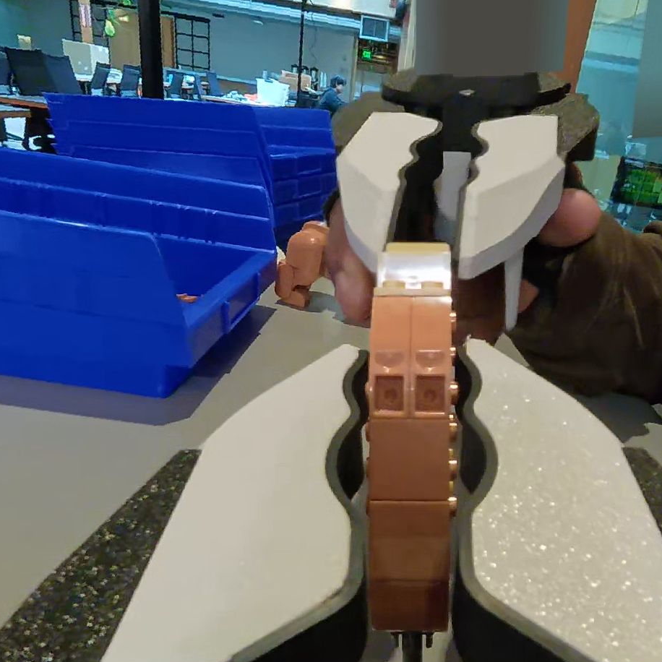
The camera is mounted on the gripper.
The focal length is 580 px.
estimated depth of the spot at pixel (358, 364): 11.9 cm
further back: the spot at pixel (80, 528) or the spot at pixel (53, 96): the spot at pixel (53, 96)
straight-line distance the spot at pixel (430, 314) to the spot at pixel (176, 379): 28.6 cm
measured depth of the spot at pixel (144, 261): 32.5 cm
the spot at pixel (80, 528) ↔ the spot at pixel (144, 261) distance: 13.7 cm
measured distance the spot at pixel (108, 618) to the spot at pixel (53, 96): 82.4 cm
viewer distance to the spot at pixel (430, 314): 11.4 cm
